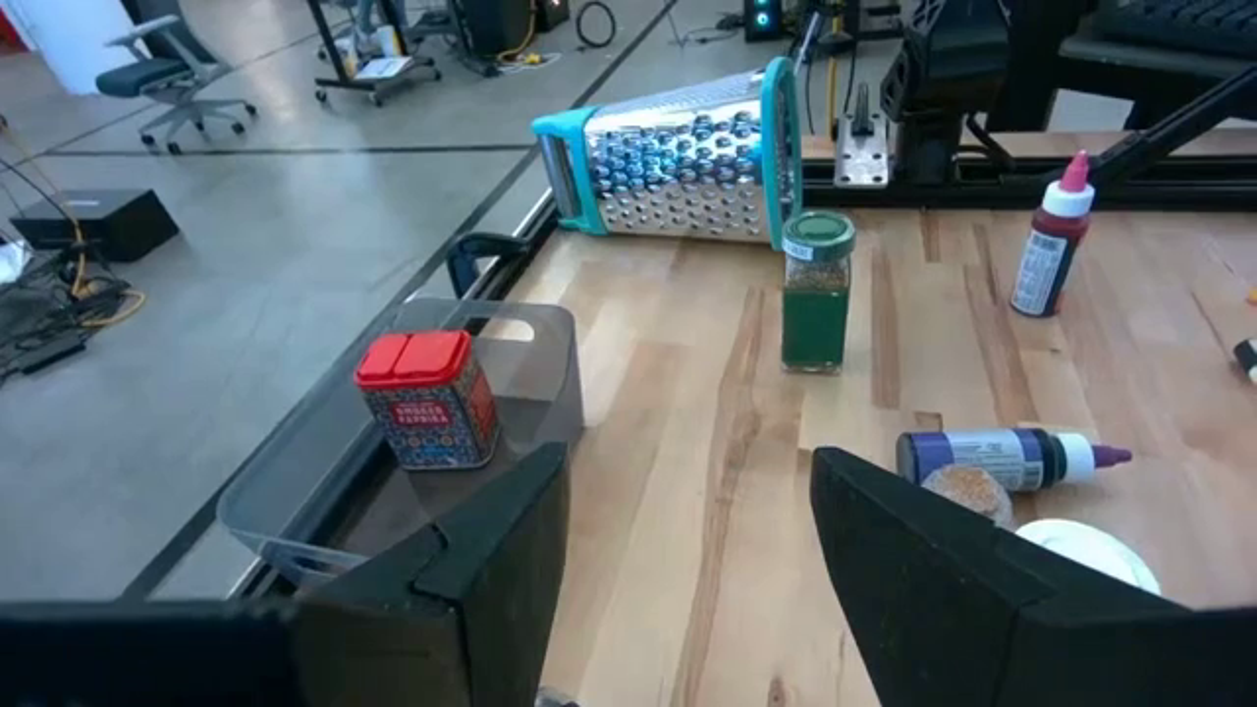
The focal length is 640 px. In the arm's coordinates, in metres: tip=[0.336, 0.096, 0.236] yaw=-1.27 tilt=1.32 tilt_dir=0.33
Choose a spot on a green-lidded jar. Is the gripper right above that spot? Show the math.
Green-lidded jar: pixel (816, 293)
Going straight down, the gripper lands: below the picture
Gap right in the picture ≈ 0.090 m
Gap up in the picture ≈ 0.281 m
Picture right, in the arm's axes = (cos(yaw), sin(yaw)) = (cos(-1.27), sin(-1.27)) = (0.296, -0.955)
Picture up, in the arm's axes = (-sin(yaw), cos(yaw)) = (0.955, 0.296)
Move = gap right · picture right + gap up · picture up = 0.090 · (0.296, -0.955) + 0.281 · (0.955, 0.296) = (0.295, -0.003) m
New position = tip + move = (0.336, 0.096) + (0.295, -0.003) = (0.631, 0.093) m
Distance to move = √(0.295² + (-0.003)²) = 0.295 m
Lined up (within 0.02 m)? 0.295 ≥ 0.02, so no
